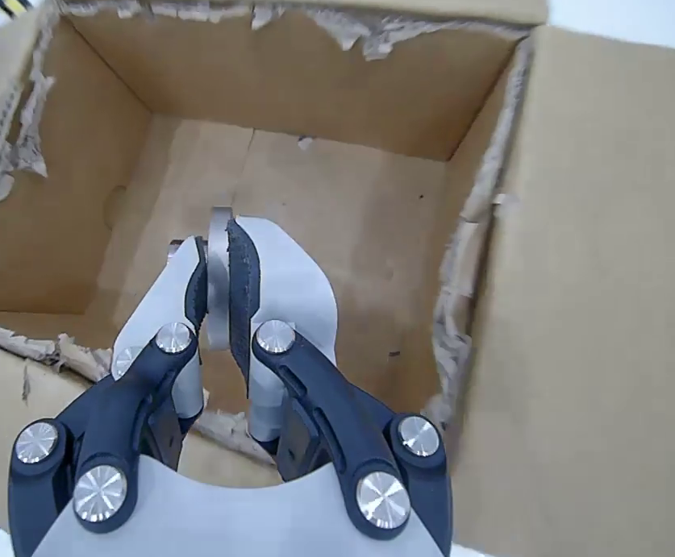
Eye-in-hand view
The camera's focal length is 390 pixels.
[request] What distance separates the box floor near 327,205 from the camera in centimeters? Roughly is fine.
[reply] 34
[request] From the viewpoint of this shot, is the spot at pixel 444,67 under 10 cm away?
[reply] Nope
[request] What's the camera depth reading for the spot at pixel 355,158 in centimeters? Roughly is fine.
[reply] 34
[request] Camera distance of the spot at pixel 618,161 in centimeters? Roughly is fine.
[reply] 18
[request] Taking the spot at pixel 348,94 as the closer one, how much farther is the spot at pixel 218,204 in centimeters? Roughly is fine.
[reply] 8
[request] Tell me how far it is between the spot at pixel 355,158 and the box floor near 327,205. [centimeters] Roughly is fine.
[reply] 5
[request] Find the real distance, not the image one, between the spot at pixel 668,320 and the spot at pixel 618,161. [centimeters] Roughly is fine.
[reply] 7
[request] Please report the distance between the lens and the spot at pixel 527,74. [centimeters] Roughly is fine.
[reply] 19
